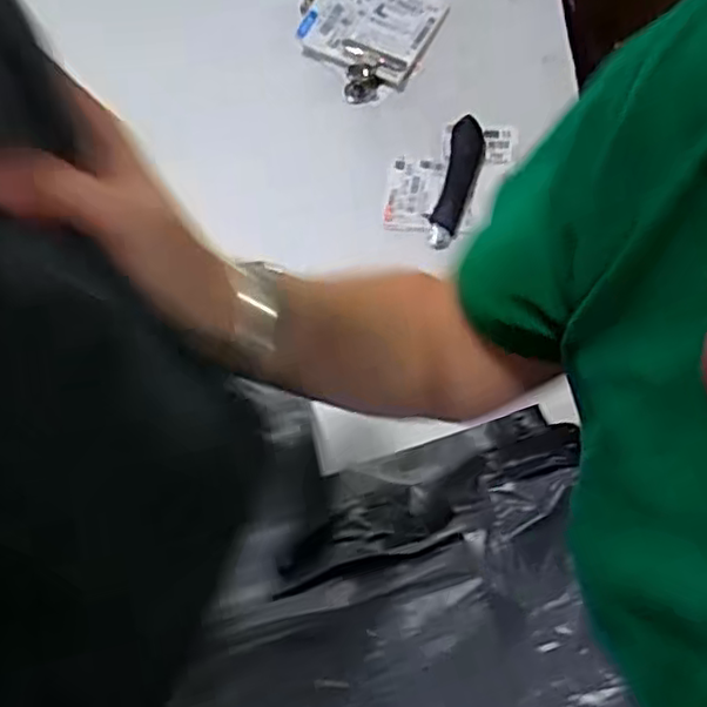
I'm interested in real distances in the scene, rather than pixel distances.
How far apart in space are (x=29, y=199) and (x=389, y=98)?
64.0 centimetres

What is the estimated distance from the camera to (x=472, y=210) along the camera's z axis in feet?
2.51

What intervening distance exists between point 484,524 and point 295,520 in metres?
0.17

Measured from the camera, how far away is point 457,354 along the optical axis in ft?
1.41

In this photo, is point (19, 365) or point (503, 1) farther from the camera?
point (503, 1)

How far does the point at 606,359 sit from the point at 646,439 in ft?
0.12

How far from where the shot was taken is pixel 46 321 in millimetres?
281

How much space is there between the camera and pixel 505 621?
50.3 cm

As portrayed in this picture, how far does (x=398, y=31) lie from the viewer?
33.55 inches

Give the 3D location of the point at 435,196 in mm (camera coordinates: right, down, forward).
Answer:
(85, -164, 793)

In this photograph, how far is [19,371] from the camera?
283 millimetres

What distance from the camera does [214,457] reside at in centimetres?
32.6

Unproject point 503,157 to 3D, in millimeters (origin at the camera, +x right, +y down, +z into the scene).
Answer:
(157, -205, 794)

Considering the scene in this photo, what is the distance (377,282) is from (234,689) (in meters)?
0.28

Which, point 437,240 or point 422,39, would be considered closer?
point 437,240

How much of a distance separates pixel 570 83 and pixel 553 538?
563 mm

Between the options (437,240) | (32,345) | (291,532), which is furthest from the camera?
(437,240)

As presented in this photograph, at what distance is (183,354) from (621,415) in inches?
7.39

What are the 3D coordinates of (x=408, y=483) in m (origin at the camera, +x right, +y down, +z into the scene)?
(0.049, 0.116, 0.679)

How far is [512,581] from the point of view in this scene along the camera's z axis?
50.6cm

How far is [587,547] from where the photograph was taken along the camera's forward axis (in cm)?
37.2

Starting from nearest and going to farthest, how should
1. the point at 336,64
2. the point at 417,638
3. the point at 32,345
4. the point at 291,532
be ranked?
1. the point at 32,345
2. the point at 417,638
3. the point at 291,532
4. the point at 336,64

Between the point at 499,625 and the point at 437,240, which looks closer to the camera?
the point at 499,625
